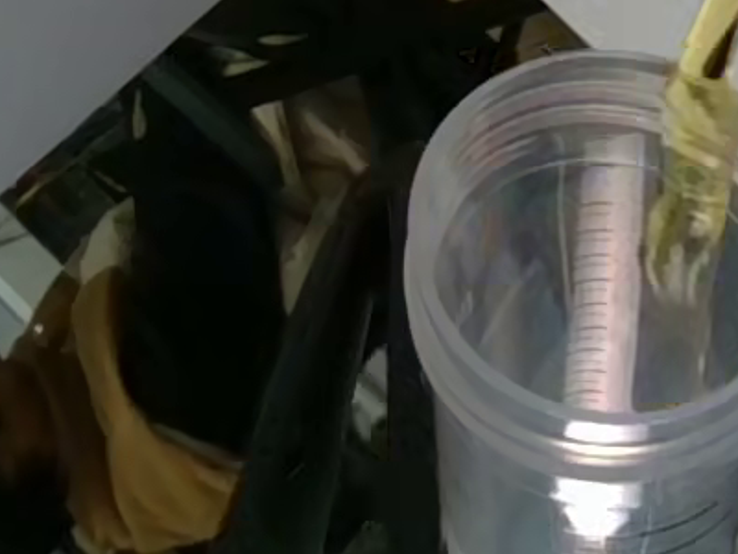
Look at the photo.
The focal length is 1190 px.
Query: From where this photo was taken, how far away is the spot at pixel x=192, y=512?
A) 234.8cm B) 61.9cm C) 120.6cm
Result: C) 120.6cm
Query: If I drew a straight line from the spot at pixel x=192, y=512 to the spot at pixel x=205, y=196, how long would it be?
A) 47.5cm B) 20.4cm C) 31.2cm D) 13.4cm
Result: C) 31.2cm
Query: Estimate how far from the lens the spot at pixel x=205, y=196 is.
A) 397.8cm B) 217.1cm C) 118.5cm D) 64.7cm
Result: C) 118.5cm
